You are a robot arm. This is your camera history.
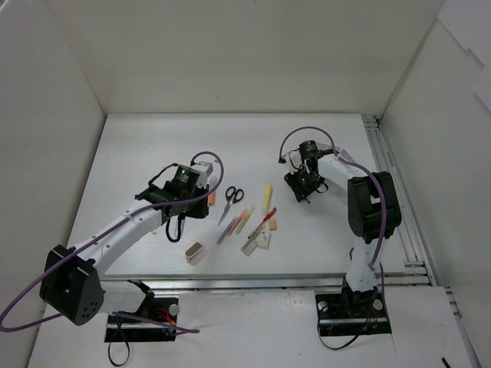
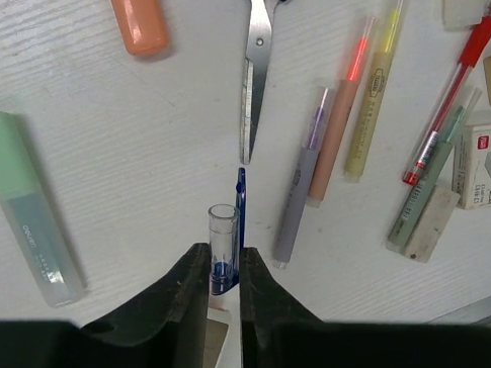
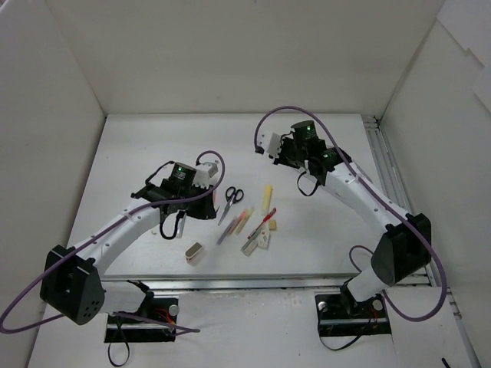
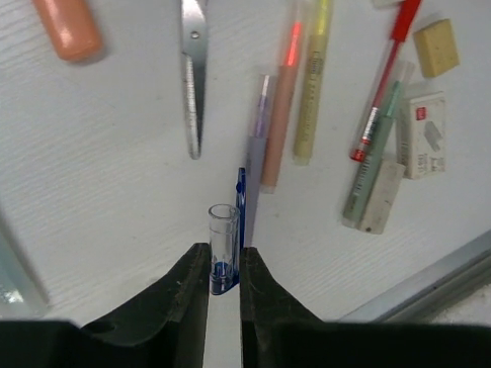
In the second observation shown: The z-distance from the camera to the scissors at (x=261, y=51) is 23cm.
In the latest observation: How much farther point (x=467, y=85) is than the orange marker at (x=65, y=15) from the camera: 10cm.
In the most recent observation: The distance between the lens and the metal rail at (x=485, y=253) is 34cm.
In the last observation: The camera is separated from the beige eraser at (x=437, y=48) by 27cm.
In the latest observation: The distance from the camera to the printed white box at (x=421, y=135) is 28cm.
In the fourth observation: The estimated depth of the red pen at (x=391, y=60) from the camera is 27cm.
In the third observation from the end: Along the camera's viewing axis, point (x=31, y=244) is 22cm out.
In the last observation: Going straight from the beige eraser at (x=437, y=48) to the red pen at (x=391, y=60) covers 3cm.
